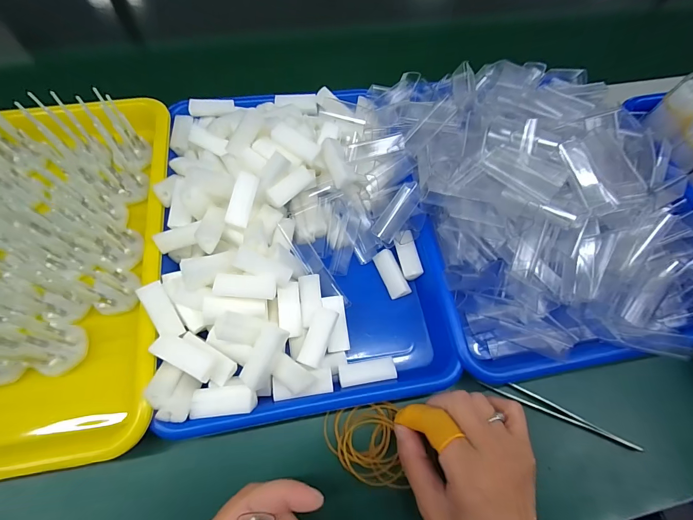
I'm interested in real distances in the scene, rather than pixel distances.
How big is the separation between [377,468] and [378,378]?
67 mm

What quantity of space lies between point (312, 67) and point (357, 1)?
38.6 cm

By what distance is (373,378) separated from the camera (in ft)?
0.882

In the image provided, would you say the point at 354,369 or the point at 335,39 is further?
the point at 335,39

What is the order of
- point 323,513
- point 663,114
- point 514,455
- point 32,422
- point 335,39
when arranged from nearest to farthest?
point 514,455 < point 323,513 < point 32,422 < point 663,114 < point 335,39

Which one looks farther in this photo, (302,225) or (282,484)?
(302,225)

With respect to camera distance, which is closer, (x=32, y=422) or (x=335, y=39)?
(x=32, y=422)

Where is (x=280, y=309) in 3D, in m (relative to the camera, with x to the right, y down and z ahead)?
(-0.054, 0.040, 0.276)

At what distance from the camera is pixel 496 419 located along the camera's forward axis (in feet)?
0.759

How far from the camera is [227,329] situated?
243 mm

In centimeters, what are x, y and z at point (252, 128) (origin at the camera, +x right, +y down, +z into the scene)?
(-8.6, -12.0, 31.0)

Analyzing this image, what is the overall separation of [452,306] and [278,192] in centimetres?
18.0

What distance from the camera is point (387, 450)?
0.264 meters

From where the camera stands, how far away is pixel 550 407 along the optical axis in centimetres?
28.0

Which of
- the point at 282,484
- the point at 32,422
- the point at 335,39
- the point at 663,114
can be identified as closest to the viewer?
the point at 282,484

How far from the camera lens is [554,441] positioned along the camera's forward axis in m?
0.281

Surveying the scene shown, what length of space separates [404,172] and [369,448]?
0.247m

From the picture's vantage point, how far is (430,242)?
31.0 centimetres

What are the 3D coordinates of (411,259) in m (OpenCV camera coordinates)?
(0.060, -0.001, 0.315)

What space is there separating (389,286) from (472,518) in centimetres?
17.5

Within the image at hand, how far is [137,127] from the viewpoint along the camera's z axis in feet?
1.139

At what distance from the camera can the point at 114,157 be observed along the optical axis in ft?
1.070

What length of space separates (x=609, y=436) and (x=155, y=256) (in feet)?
1.321
